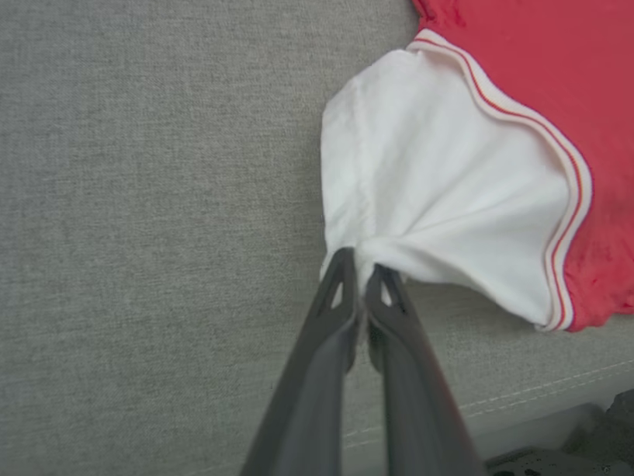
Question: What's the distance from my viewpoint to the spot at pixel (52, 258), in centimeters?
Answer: 14.5 centimeters

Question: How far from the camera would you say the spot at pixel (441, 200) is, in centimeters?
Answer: 12.9 centimeters

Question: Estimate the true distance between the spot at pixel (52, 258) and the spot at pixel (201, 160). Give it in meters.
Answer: 0.065 meters

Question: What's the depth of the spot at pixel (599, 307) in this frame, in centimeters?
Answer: 17.5 centimeters

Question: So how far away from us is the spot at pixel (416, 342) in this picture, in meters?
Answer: 0.072 meters

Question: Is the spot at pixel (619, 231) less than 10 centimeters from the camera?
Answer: No

